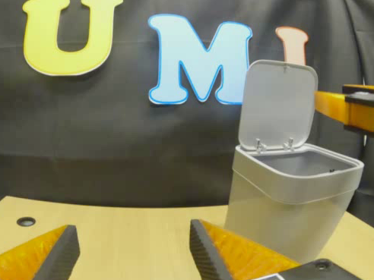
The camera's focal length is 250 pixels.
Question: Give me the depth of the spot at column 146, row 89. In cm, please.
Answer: Its depth is about 72.5 cm.

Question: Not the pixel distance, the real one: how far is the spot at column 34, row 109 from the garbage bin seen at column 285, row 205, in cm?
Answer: They're about 74.7 cm apart.

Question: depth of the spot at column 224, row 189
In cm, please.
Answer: Maybe 84.3 cm.

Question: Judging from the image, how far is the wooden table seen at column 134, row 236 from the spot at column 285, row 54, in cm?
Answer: About 86.9 cm, straight-line.

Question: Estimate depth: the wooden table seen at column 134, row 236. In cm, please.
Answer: Close to 62.9 cm.

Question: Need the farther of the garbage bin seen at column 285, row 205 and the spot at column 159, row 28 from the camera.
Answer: The spot at column 159, row 28 is the farther one.

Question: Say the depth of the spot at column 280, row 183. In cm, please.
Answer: Estimated at 36.8 cm.

